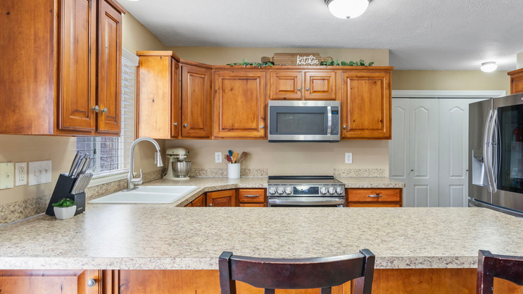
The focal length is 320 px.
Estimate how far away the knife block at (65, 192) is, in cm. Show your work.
Opposite edges: (75, 177), (75, 215)
Physical span ~ 18.8 cm
Span in the image = 215 - 177 = 38 px
Depth = focal length * physical span / span in the image = 320 * 18.8 / 38 = 158.3 cm
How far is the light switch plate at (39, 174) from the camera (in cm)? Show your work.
Opposite edges: (39, 160), (39, 184)
Physical span ~ 11.8 cm
Span in the image = 184 - 160 = 24 px
Depth = focal length * physical span / span in the image = 320 * 11.8 / 24 = 157.3 cm
